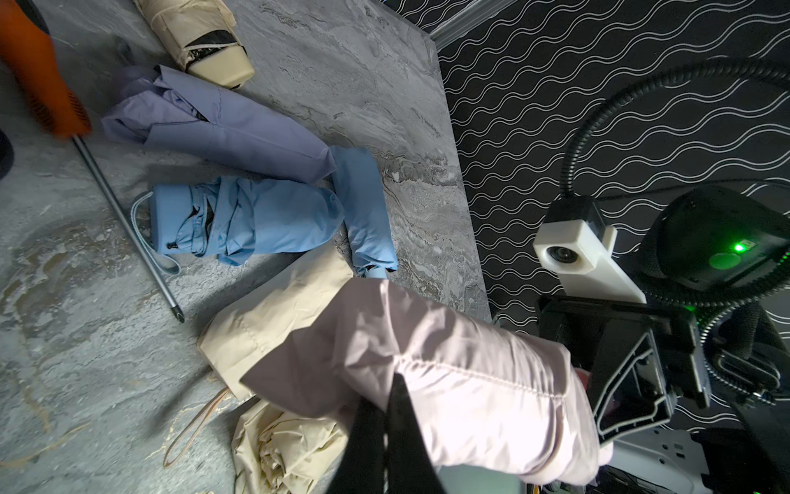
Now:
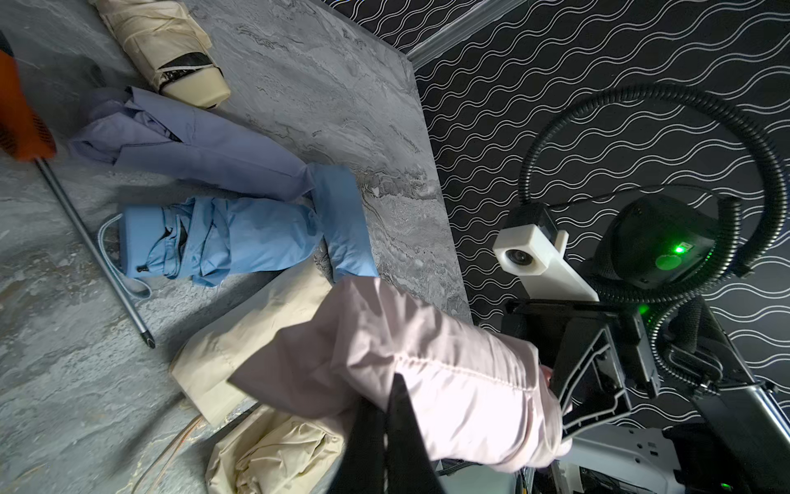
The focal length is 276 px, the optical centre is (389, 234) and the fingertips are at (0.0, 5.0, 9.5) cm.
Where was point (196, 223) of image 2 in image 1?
[221, 203]
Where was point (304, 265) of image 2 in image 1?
[325, 248]
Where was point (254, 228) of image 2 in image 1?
[276, 210]
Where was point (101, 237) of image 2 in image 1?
[133, 214]
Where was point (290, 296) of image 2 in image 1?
[311, 278]
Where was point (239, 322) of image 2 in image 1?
[262, 301]
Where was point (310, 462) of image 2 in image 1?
[329, 439]
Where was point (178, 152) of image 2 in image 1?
[205, 131]
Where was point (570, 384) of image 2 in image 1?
[609, 390]
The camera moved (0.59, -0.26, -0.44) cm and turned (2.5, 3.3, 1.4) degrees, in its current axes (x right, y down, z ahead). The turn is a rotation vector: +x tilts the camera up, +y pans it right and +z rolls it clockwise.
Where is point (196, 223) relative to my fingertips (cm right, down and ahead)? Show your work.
Same point in image 1: (221, 203)
Lens distortion: small
Corrected for the turn = (221, 203) rotated by (-2.5, -3.3, -1.4) degrees = (198, 219)
Parallax in y = 219 - 223 = -4 px, too small to triangulate
Estimated depth ≈ 22.2 cm
Right of the camera = (x - centre x) * depth / focal length = (196 - 389) * 22.2 / 276 = -15.5 cm
Down from the camera = (y - centre y) * depth / focal length = (223 - 234) * 22.2 / 276 = -0.9 cm
From the fingertips = (right, down, depth) - fingertips = (-15.5, -0.9, 22.2) - (0.0, 5.0, 9.5) = (-15.5, -5.9, 12.7) cm
Between the fingers? no
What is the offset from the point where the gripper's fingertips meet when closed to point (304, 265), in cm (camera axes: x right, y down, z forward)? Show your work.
Same point in image 1: (325, 248)
Lens distortion: small
Corrected for the turn = (325, 248) rotated by (-2.5, -3.3, -1.4) degrees = (308, 262)
Parallax in x = 308 - 304 = 4 px, too small to triangulate
Estimated depth ≈ 31.4 cm
Right of the camera ≈ -9.6 cm
Down from the camera ≈ 3.3 cm
From the fingertips = (right, down, depth) - fingertips = (-9.6, 3.3, 31.4) - (0.0, 5.0, 9.5) = (-9.6, -1.7, 21.9) cm
Between the fingers? no
